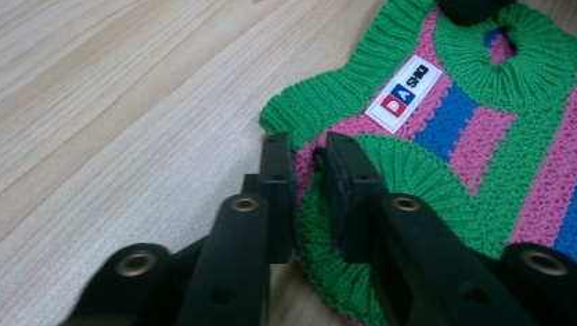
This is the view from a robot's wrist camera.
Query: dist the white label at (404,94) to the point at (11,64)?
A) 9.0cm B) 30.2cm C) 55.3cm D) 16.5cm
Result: D
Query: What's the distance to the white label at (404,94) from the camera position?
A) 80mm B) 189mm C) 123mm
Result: C
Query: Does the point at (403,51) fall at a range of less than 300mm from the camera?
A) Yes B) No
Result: A
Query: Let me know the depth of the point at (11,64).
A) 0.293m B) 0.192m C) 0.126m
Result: C
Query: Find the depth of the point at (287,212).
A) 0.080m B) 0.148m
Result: A
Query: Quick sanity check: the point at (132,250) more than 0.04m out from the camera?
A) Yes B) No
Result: A
